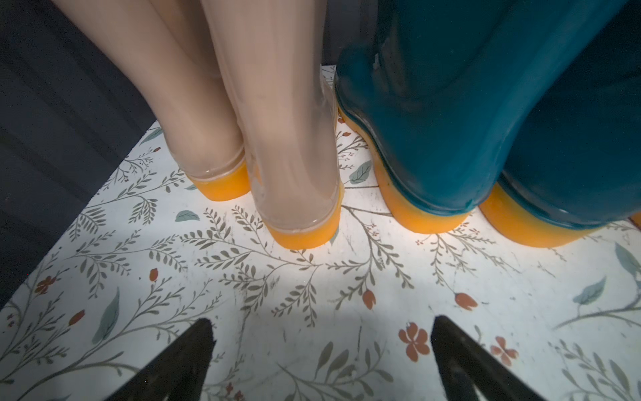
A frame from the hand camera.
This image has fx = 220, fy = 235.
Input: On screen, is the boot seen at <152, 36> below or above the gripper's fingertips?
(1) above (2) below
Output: 1
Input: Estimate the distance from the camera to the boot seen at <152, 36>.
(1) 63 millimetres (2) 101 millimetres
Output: 2
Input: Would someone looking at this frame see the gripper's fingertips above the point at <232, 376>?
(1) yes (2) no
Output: 1
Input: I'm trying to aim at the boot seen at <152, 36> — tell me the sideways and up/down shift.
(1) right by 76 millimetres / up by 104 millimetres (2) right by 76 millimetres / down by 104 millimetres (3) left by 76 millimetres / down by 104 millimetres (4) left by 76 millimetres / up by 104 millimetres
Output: 4
